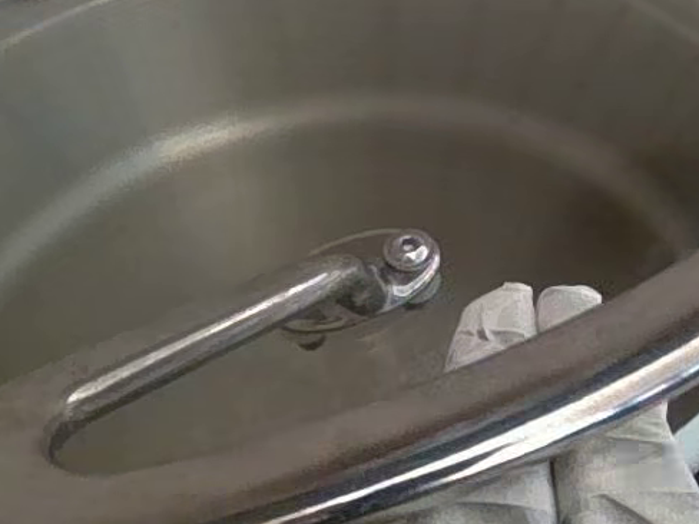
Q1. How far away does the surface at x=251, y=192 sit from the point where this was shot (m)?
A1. 0.388

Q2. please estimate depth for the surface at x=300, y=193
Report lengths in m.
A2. 0.386

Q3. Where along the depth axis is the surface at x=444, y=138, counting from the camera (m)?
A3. 0.383

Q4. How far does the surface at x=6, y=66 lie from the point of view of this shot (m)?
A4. 0.360

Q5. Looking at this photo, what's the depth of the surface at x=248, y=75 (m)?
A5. 0.396

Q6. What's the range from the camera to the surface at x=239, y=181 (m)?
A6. 0.390

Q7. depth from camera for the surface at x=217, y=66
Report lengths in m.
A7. 0.395

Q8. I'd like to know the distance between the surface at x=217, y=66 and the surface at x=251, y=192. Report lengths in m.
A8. 0.053

